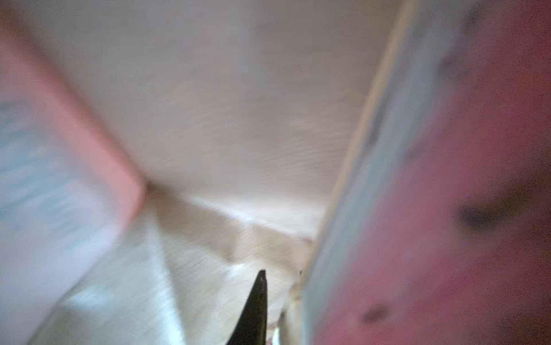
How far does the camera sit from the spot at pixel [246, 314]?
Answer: 68 millimeters
